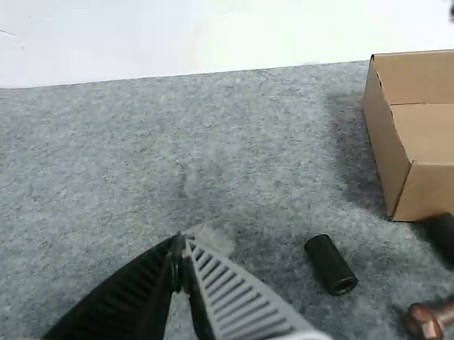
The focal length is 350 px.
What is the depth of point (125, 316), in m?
0.09
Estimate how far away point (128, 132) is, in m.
0.37
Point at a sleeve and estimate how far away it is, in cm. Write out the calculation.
Position in the image: (331, 265)
Edge pixels: (312, 238), (346, 292)
Size in the image = √((346 − 312)² + (292 − 238)²) = 64 px
Actual size ≈ 3.6 cm
Distance from the camera = focal length × actual size / size in the image = 350 × 3.6 / 64 = 19.7 cm
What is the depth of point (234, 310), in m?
0.09
